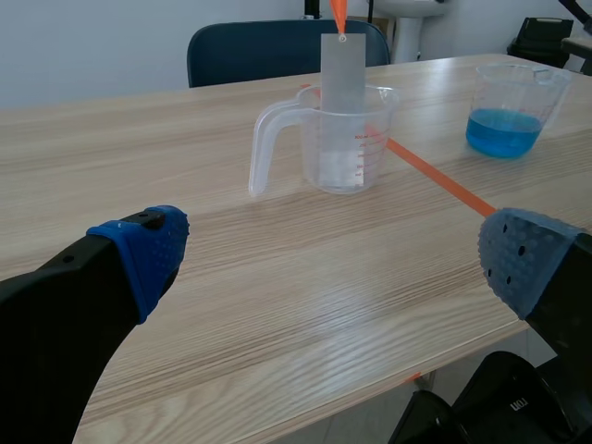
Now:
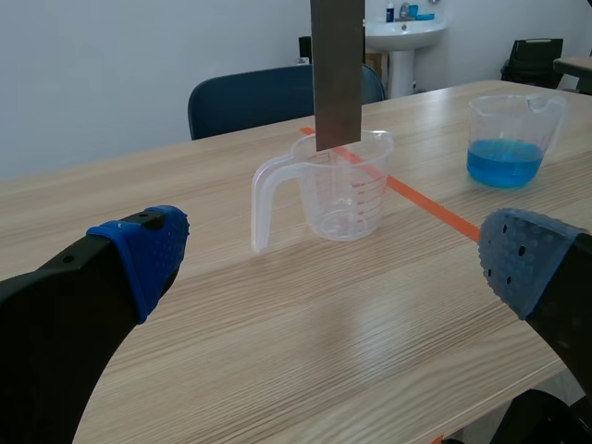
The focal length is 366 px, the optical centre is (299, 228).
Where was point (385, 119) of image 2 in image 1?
[388, 83]
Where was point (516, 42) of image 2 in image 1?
[527, 19]
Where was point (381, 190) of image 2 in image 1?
[382, 146]
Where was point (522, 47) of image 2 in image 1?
[531, 25]
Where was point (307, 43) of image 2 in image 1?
[313, 0]
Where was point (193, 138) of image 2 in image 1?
[191, 85]
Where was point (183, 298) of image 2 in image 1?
hidden
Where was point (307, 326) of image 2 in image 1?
[300, 269]
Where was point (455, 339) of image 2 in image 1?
[441, 290]
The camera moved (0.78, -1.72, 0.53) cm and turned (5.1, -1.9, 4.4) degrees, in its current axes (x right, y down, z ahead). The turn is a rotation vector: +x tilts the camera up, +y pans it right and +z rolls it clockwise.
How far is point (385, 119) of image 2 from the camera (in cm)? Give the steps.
Match in image 1: (388, 83)
Lens distortion: small
Corrected for the turn = (388, 83) rotated by (-5.1, 1.9, -4.4) degrees = (388, 112)
Parallax in y = 112 − 119 = -7 px, too small to triangulate
Depth ≈ 68.1 cm
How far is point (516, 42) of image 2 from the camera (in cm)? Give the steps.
Match in image 1: (527, 19)
Lens distortion: small
Corrected for the turn = (527, 19) rotated by (-5.1, 1.9, -4.4) degrees = (518, 40)
Parallax in x = 518 − 516 = 2 px, too small to triangulate
Depth ≈ 236.4 cm
